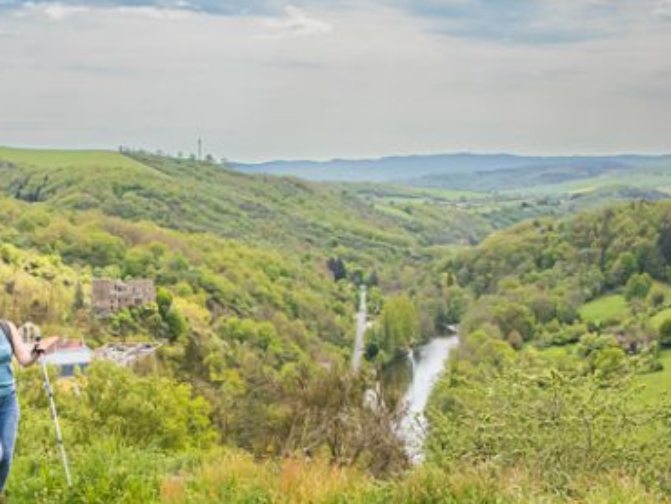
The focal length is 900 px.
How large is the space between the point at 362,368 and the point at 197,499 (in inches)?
539

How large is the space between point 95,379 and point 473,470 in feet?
74.0

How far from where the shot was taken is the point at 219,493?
9.54 m

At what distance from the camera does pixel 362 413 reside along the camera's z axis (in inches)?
664

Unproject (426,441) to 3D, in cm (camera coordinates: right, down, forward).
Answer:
(218, 461, 2205)

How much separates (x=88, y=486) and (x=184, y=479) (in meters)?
1.15

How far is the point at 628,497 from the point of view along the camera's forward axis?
8562 mm

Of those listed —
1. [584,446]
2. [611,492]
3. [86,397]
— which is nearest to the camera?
[611,492]

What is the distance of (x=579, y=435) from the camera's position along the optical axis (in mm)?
24113

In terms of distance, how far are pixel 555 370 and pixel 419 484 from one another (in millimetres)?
19216

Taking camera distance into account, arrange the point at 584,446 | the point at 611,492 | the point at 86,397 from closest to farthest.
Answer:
1. the point at 611,492
2. the point at 584,446
3. the point at 86,397

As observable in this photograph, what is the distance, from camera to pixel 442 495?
9.02m

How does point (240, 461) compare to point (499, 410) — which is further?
point (499, 410)

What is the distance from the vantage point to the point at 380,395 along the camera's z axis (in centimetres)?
1847

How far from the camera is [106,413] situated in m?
26.2

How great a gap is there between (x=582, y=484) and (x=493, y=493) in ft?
5.49

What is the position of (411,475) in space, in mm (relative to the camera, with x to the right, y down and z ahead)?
(778, 2311, 9304)

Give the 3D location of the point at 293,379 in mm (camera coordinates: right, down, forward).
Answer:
(-974, 2966, 20792)

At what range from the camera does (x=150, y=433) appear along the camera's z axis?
28.4m

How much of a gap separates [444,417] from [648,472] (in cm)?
1036

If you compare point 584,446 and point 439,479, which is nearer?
point 439,479

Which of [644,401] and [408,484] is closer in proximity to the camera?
[408,484]

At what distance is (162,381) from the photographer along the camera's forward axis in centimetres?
3637
